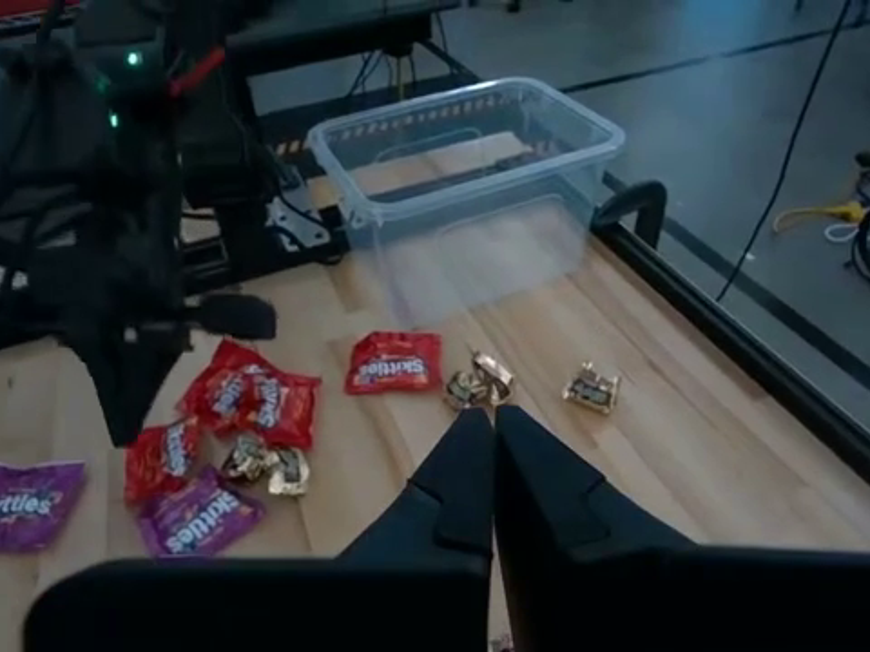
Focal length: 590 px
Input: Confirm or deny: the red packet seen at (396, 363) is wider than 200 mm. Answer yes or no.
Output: No
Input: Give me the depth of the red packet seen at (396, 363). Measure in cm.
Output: Estimated at 52.7 cm.
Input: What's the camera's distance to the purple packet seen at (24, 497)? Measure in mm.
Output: Around 445 mm.
